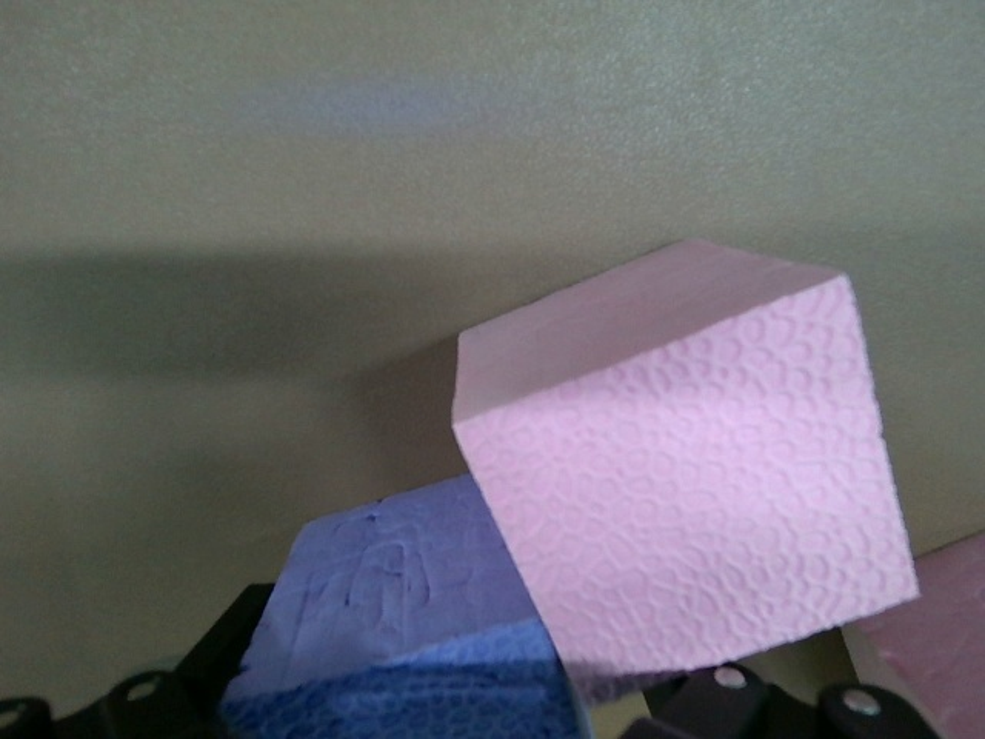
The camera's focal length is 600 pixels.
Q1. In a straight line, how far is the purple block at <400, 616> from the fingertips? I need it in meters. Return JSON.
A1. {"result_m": 0.055}

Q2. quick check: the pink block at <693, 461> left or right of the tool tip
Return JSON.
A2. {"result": "right"}

